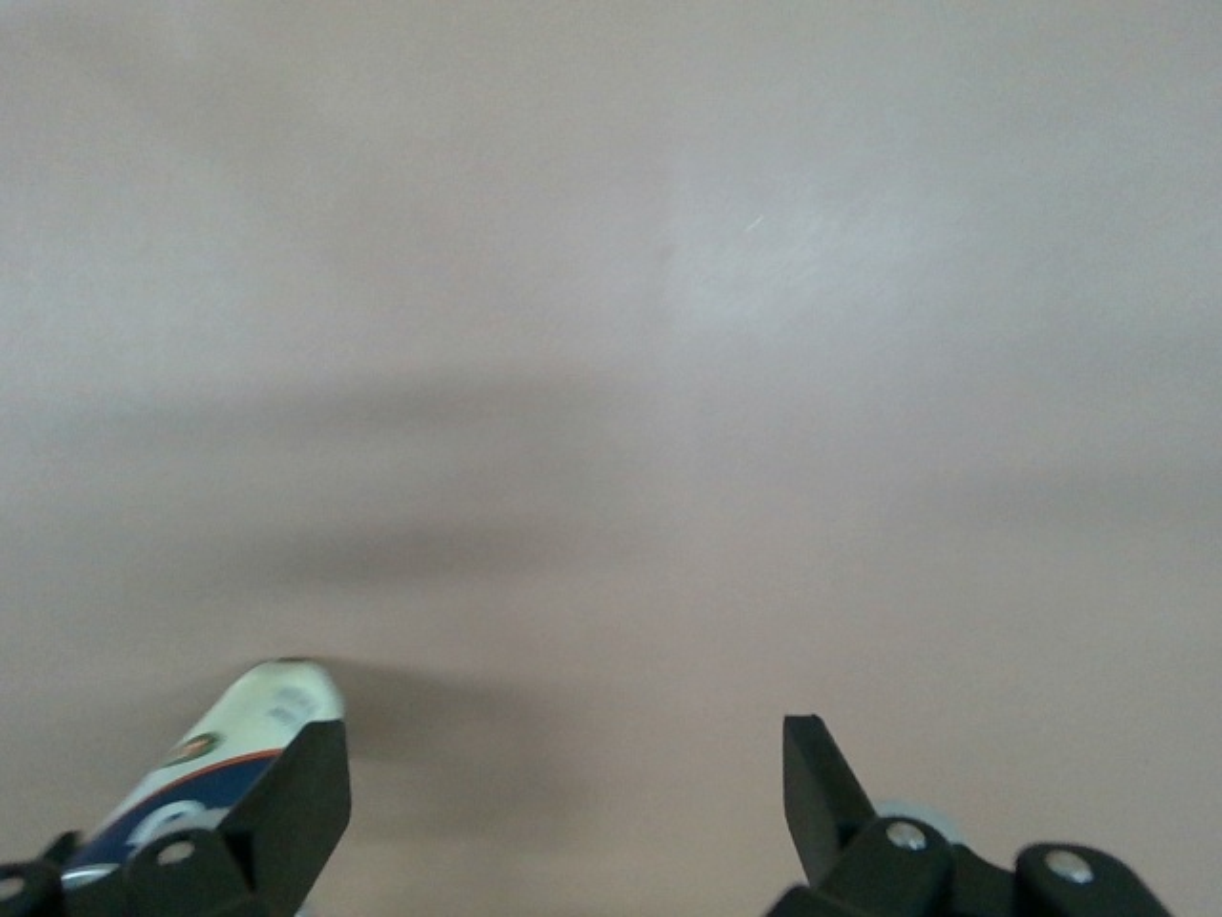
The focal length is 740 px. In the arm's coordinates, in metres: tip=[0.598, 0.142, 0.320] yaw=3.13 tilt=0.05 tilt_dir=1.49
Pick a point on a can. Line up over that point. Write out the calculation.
Can: at (281, 696)
Going straight down, the gripper lands at: (595, 472)
Offset right in the image ~ -0.191 m
Offset up in the image ~ -0.124 m
Image right, in the arm's axes = (cos(yaw), sin(yaw)) = (cos(3.13), sin(3.13)) = (-1.000, 0.012)
Image up, in the arm's axes = (-sin(yaw), cos(yaw)) = (-0.012, -1.000)
Move = offset right * image right + offset up * image up = -0.191 * (-1.000, 0.012) + (-0.124) * (-0.012, -1.000) = (0.192, 0.122) m
Target = tip + move = (0.598, 0.142) + (0.192, 0.122) = (0.790, 0.264) m
Length of the move = sqrt(0.192**2 + 0.122**2) = 0.227 m
Lined up already (within 0.02 m)? 0.227 >= 0.02, so no
